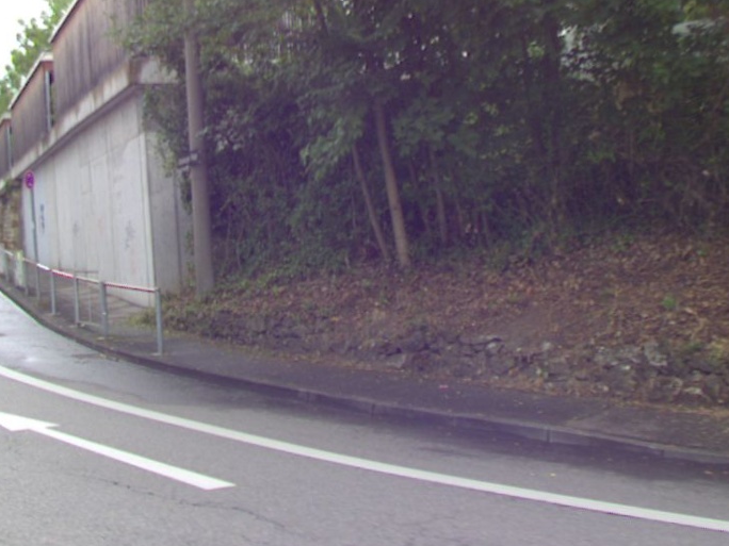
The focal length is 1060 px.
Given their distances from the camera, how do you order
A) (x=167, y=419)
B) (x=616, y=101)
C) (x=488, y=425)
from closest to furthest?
(x=488, y=425) → (x=167, y=419) → (x=616, y=101)

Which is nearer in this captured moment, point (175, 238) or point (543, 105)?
point (543, 105)

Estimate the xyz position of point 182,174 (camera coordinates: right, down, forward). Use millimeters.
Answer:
(-3007, -1587, 17254)

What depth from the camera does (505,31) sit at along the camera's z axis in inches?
445

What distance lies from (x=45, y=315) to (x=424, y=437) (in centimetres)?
1490

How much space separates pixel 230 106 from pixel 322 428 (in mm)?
7906

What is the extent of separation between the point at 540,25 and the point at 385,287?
4.34 meters

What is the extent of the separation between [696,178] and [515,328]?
263 centimetres

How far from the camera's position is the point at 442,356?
39.6ft

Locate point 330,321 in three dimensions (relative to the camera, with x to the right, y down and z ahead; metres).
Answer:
(-0.46, 0.62, 13.92)

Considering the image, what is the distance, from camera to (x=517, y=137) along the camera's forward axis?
13.6m

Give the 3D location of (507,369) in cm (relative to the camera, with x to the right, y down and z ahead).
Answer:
(148, 99, 1141)

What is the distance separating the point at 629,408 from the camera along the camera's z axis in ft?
33.8

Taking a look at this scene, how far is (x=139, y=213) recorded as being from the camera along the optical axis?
20.5 metres

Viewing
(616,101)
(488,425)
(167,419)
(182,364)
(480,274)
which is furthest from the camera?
(182,364)

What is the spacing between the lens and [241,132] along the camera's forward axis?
16693mm

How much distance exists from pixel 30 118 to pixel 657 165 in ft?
85.9

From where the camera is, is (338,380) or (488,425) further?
(338,380)

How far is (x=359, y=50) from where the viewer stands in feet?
42.6

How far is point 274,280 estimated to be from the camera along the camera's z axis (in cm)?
1677

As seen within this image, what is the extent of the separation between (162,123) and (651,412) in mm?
10821

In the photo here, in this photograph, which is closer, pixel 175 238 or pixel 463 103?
pixel 463 103

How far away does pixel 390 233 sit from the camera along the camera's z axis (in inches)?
599
